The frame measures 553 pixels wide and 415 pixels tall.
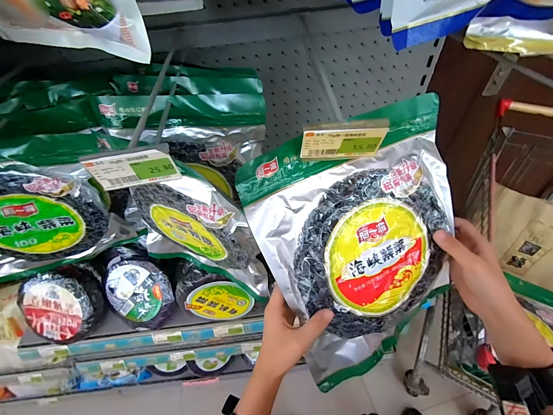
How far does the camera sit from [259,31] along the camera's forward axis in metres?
0.542

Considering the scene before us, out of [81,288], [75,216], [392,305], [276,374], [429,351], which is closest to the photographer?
[276,374]

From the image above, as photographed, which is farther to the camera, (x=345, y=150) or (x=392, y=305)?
(x=392, y=305)

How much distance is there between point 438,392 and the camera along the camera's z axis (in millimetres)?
1026

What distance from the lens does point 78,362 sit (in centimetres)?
86.9

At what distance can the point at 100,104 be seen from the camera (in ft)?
1.275

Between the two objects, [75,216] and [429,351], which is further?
[429,351]

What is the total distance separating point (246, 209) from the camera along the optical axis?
0.876ft

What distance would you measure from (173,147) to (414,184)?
1.160 ft

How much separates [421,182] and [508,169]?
806 mm

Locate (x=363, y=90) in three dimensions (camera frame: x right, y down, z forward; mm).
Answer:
(226, -301, 666)

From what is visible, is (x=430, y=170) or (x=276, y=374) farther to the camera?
(x=430, y=170)

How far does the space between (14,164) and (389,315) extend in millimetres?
566

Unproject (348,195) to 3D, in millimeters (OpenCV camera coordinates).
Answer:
(82, -14, 295)

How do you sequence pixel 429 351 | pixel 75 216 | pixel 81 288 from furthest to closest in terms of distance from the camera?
1. pixel 429 351
2. pixel 81 288
3. pixel 75 216

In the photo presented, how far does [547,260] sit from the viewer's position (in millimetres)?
791

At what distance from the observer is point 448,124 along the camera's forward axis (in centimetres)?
116.8

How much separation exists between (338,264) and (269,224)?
0.096 meters

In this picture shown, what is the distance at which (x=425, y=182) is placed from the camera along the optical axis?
32.1cm

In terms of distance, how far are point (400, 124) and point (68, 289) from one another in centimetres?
79.6

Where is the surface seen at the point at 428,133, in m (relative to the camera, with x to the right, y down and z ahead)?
(0.197, -0.095, 0.335)

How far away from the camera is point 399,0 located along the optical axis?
0.211m

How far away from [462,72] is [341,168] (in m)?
1.076
